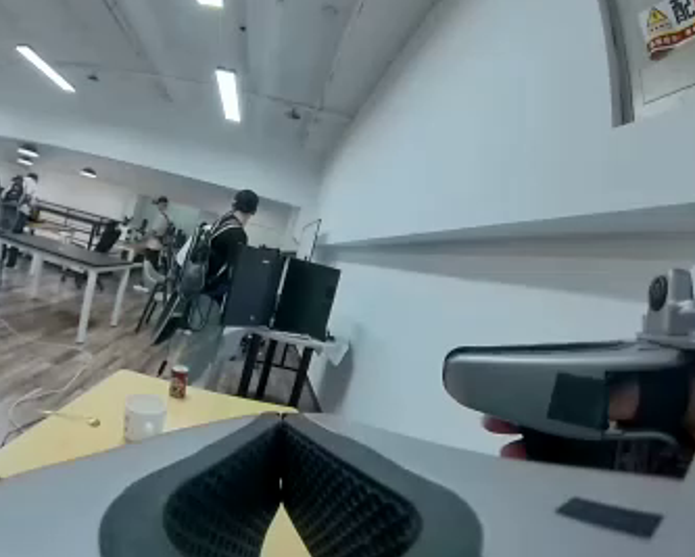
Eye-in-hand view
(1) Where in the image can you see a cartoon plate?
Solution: Not in this picture
(2) Depth reading at the spot at (295, 207)?
Solution: 5.09 metres
(3) Distance of the spot at (366, 186) from the lens?
Solution: 2.47 metres
